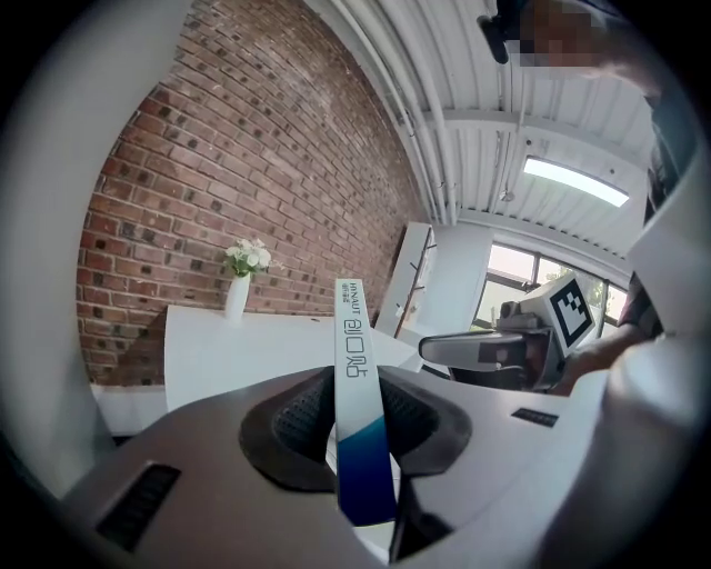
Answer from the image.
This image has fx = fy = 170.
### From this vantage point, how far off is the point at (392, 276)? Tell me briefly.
Maybe 199.7 cm.

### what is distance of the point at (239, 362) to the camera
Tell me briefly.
Approximately 36.5 cm.

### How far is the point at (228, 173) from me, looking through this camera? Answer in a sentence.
I'd estimate 46.8 cm.

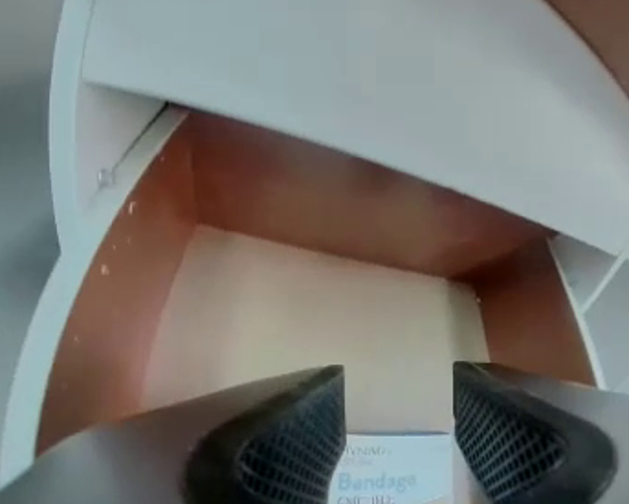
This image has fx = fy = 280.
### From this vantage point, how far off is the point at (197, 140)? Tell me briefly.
Maybe 15.5 cm.

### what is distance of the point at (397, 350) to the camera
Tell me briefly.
Approximately 20.7 cm.

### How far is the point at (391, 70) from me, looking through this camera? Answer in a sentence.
I'd estimate 6.9 cm.

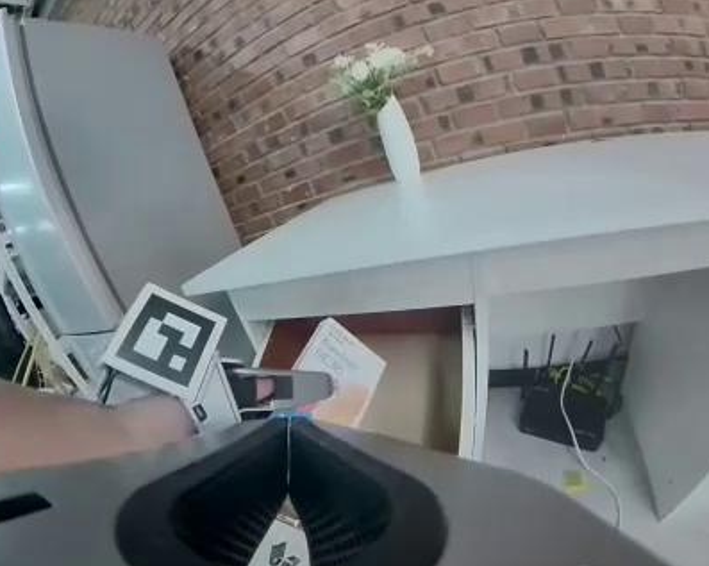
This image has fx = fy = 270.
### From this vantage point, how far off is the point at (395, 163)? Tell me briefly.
Maybe 63.5 cm.

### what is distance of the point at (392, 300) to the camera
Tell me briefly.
Approximately 28.9 cm.

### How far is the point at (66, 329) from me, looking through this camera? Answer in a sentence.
I'd estimate 52.5 cm.

